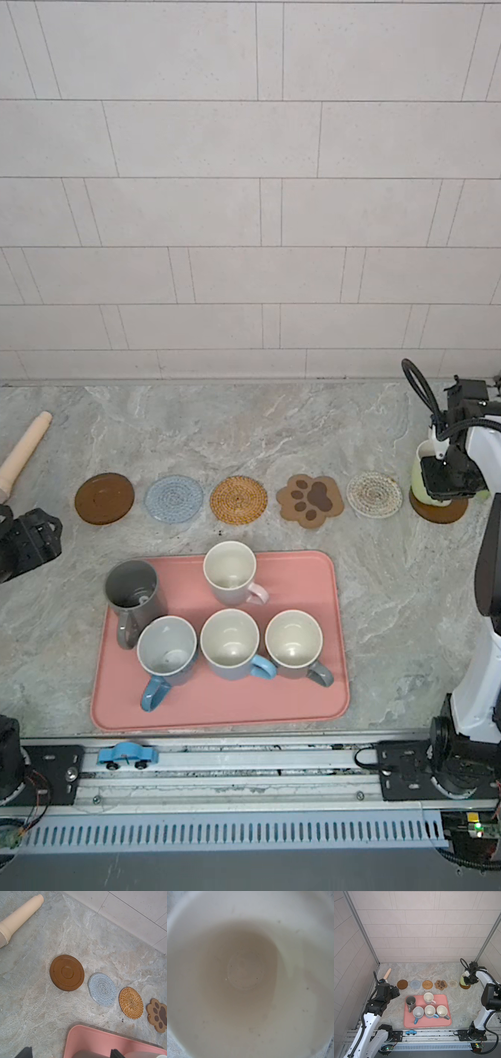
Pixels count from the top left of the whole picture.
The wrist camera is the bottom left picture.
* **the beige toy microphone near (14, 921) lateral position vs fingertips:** 154 mm to the left.
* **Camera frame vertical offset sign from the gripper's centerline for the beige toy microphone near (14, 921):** Up.
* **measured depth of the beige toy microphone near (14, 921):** 303 mm.
